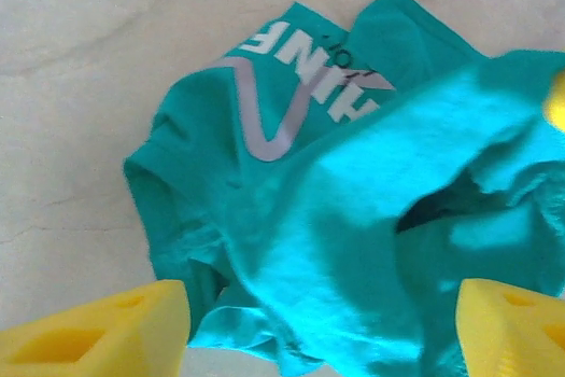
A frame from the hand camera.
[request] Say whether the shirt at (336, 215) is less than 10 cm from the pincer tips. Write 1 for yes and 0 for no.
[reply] 1
